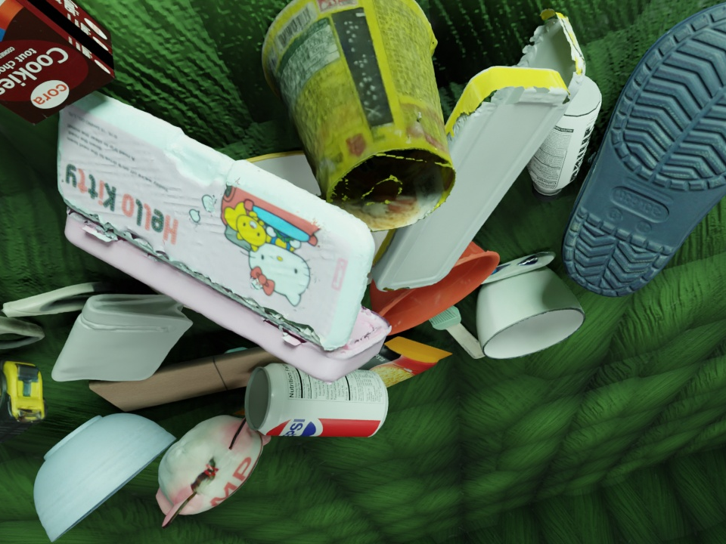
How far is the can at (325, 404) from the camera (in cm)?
70.7
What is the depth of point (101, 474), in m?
0.70
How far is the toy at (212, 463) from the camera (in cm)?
78.2
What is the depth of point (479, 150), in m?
0.42
